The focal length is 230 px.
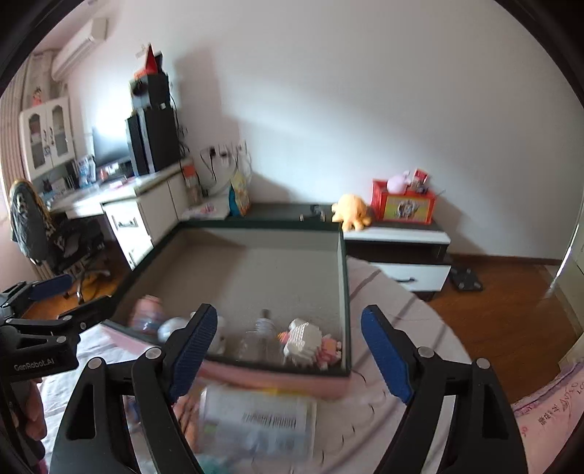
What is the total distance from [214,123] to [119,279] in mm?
1363

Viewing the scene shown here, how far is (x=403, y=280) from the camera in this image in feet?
3.491

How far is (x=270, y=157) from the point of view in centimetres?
120.7

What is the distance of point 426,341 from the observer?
203 millimetres

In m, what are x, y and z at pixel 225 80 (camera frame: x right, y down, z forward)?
(-0.349, -0.957, 0.973)

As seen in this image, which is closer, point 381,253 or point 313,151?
point 381,253

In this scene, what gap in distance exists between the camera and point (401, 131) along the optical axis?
1002 millimetres

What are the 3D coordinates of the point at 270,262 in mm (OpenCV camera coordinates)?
(-26, 19, 344)

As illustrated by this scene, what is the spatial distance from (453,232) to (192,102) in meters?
1.902

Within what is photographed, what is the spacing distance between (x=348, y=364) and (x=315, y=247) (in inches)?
8.91

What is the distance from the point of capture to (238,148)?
1.197m

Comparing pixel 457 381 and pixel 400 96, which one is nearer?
pixel 457 381

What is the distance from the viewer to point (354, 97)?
3.130 ft

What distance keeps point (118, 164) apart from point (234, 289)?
67.41 inches

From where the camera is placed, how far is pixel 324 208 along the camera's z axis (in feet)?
3.963

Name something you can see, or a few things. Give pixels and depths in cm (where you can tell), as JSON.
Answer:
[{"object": "clear jar", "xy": [261, 337]}, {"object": "white desk", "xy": [139, 215], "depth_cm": 88.8}, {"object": "orange plush", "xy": [352, 212], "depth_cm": 101.2}, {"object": "low cabinet", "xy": [398, 237], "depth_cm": 96.4}, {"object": "blurred barcode-labelled pack", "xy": [256, 423], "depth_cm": 12.5}]

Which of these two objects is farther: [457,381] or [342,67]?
[342,67]

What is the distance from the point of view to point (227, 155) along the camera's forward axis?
1223 millimetres
